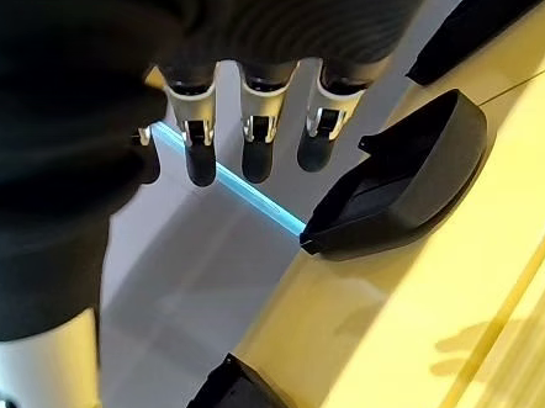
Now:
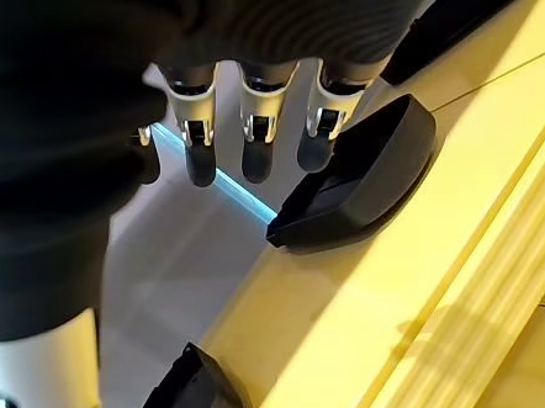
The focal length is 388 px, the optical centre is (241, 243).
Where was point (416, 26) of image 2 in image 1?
[446, 23]
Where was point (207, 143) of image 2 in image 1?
on the gripper
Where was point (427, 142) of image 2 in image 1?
[478, 138]
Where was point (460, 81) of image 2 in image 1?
[501, 77]
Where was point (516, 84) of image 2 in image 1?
out of view
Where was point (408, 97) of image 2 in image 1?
[456, 93]
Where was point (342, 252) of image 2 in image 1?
[386, 257]
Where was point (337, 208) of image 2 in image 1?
[382, 211]
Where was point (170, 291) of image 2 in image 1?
[197, 303]
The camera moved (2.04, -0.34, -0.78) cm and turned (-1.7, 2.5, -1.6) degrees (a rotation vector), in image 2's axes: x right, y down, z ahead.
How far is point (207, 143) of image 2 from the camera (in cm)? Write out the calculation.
Match in image 1: it moves with the camera, so can't triangulate
Estimated depth ≈ 17.3 cm
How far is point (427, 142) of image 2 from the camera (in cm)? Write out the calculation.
Match in image 1: (478, 138)
Lens distortion: small
Without the rotation = (478, 138) rotated by (1.7, -2.5, 1.6) degrees = (460, 135)
Shift in x = 460 − 427 = 33 px
Pixels from centre = 460 − 241 = 219 px
Depth = (focal length × move right − pixels from centre × move ahead) ÷ shift = (388 × 2.04 − 219 × (-0.78)) ÷ 33 = (791.52 − (-170.82)) ÷ 33 = 962.34 ÷ 33 = 29.2 cm
